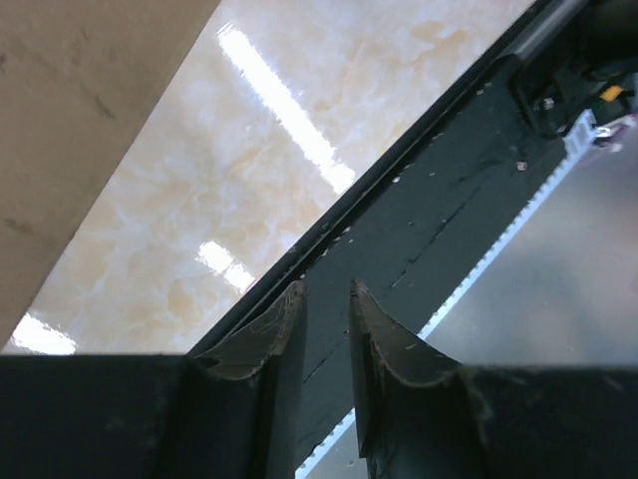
<question>Does pixel <567, 324> or pixel <220, 352> sit farther from the camera?
A) pixel <567, 324> B) pixel <220, 352></question>
<answer>A) pixel <567, 324></answer>
<question>Distance of pixel <600, 441> relative to pixel <355, 211>?
A) 10.2 inches B) 18.7 inches</question>
<answer>A) 10.2 inches</answer>
<question>Estimate the camera's range to pixel <333, 174>.
A) 10.7 inches B) 4.9 inches</question>
<answer>A) 10.7 inches</answer>
<question>How far does the camera sit from pixel <17, 64>?
A) 2.3 inches B) 4.4 inches</question>
<answer>B) 4.4 inches</answer>
<question>Report the depth value at pixel <355, 211>.
A) 11.3 inches B) 6.9 inches</question>
<answer>A) 11.3 inches</answer>
